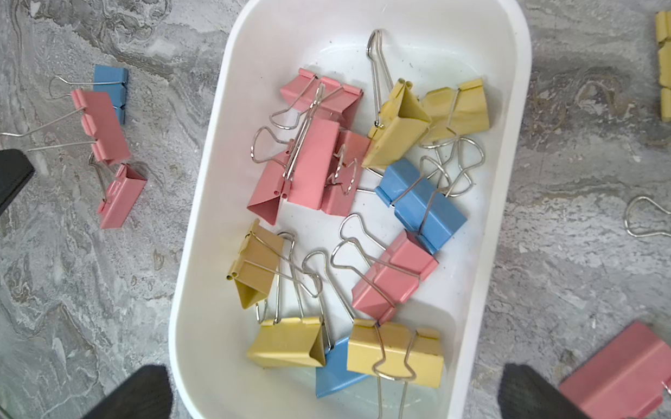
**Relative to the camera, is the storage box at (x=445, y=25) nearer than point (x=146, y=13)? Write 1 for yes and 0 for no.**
1

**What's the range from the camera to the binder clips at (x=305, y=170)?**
21.8 cm or so.

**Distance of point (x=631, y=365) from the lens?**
17.1 cm, roughly.

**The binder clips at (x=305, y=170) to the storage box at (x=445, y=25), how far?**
It's about 11.3 cm.

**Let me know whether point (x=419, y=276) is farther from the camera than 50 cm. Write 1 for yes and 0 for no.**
0

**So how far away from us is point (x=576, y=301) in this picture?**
Maybe 19.5 cm.

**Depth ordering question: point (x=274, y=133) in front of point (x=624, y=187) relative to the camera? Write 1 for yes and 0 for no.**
0

